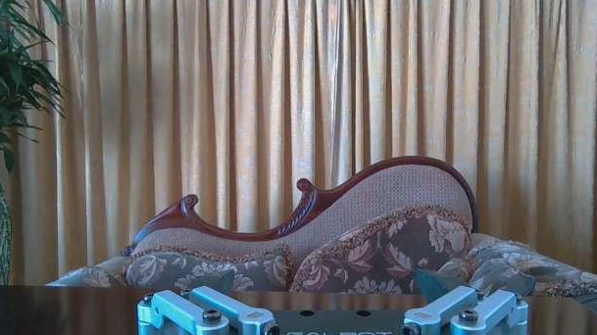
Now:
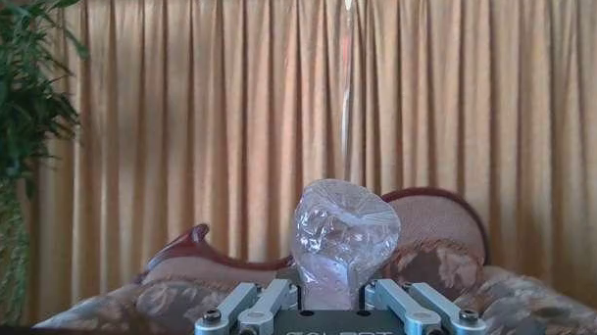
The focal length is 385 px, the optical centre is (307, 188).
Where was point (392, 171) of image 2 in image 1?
[381, 142]
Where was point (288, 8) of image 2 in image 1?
out of view
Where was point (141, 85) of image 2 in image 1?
[123, 54]
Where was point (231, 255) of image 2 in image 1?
[221, 226]
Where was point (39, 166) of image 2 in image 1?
[18, 137]
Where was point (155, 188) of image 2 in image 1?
[141, 161]
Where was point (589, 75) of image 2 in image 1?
[577, 46]
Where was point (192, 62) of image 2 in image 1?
[176, 29]
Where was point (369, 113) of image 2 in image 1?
[358, 83]
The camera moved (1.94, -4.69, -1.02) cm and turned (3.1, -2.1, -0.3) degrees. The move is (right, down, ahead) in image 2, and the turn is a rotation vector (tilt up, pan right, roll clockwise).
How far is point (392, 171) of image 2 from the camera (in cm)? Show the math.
Match in image 1: (381, 142)
Lens distortion: small
Without the rotation = (381, 142) rotated by (-3.1, 2.1, 0.3) degrees = (396, 163)
Disparity in y = 163 - 171 = -8 px, too small to triangulate
Estimated depth ~ 239.3 cm
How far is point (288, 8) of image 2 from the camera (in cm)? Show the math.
Match in image 1: out of view, so can't triangulate
Estimated depth ~ 242.3 cm
